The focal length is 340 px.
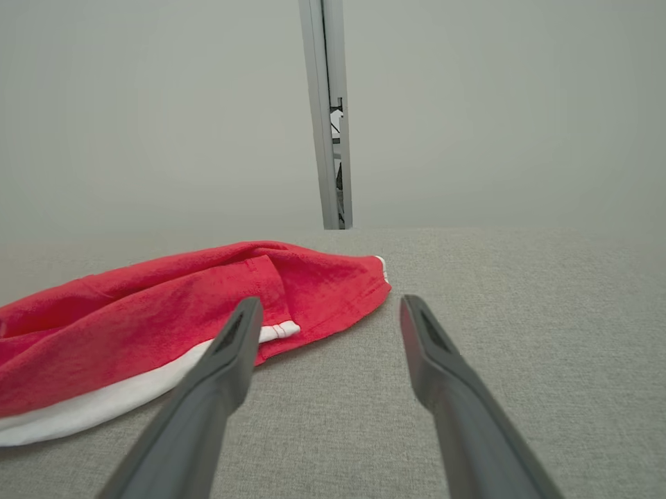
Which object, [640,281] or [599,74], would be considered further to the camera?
[599,74]

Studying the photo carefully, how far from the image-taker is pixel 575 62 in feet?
1.797

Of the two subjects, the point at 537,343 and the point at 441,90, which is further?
the point at 441,90

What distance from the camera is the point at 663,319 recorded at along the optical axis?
0.262 m

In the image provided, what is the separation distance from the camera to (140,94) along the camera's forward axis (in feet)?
2.090

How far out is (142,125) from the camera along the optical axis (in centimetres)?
66.5

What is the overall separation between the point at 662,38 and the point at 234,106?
0.719 meters

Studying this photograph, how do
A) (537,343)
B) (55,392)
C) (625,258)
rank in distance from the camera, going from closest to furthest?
(55,392), (537,343), (625,258)

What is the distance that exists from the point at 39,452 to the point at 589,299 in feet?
1.367

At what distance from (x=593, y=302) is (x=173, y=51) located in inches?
28.34

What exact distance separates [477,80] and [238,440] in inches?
24.95

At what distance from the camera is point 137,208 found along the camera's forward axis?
754 millimetres

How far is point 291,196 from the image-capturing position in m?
0.719

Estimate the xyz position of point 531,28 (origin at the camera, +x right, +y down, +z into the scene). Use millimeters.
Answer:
(316, -353, 534)

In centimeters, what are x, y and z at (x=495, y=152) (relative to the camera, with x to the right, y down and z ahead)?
(30.2, -18.0, 63.5)

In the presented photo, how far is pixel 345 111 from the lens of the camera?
633mm

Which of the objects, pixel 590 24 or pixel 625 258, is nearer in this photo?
pixel 625 258

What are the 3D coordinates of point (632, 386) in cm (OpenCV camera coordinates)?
(18.7, 8.5, 20.9)

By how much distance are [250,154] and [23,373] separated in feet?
1.840

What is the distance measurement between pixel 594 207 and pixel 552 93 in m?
0.243

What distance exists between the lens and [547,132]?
60.6cm

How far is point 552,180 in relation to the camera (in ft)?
2.117

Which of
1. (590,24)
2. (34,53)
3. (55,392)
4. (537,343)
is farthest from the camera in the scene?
(34,53)
